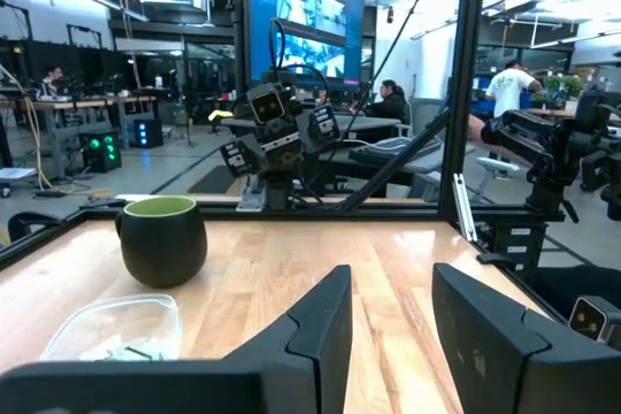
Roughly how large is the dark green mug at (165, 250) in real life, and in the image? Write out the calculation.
Physical size: about 12.0 cm
Edges: (153, 197), (173, 285)
Apparent size = sqrt((173 - 153)^2 + (285 - 197)^2) = 90 px
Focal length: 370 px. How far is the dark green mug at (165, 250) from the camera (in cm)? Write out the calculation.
Distance from the camera = focal length * physical size / apparent size = 370 * 12.0 / 90 = 49.3 cm
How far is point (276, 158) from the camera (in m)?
0.590
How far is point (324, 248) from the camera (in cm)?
63.8
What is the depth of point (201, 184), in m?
3.509
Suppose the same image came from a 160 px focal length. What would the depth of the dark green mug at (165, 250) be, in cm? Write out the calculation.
Distance from the camera = focal length * physical size / apparent size = 160 * 12.0 / 90 = 21.3 cm
